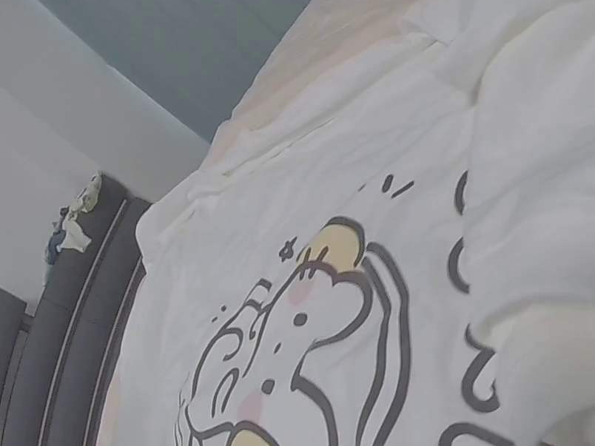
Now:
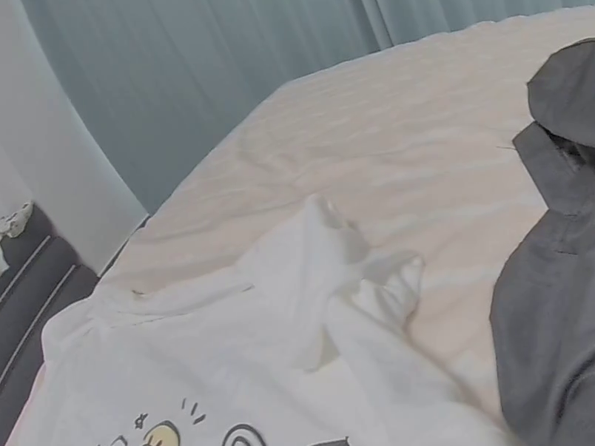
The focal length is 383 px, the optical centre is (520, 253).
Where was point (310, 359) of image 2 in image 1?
[583, 45]
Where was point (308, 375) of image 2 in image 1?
[588, 63]
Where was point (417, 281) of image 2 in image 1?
out of view
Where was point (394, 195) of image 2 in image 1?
out of view
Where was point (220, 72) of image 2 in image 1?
out of view
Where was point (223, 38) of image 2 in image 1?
out of view
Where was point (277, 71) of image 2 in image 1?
out of view
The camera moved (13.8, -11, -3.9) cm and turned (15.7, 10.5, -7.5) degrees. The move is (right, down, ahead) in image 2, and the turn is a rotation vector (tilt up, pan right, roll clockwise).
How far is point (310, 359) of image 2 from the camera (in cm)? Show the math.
Match in image 1: (583, 45)
Lens distortion: too large to triangulate
Estimated depth ≈ 21.8 cm
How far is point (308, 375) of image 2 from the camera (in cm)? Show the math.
Match in image 1: (588, 63)
Lens distortion: too large to triangulate
Estimated depth ≈ 21.4 cm
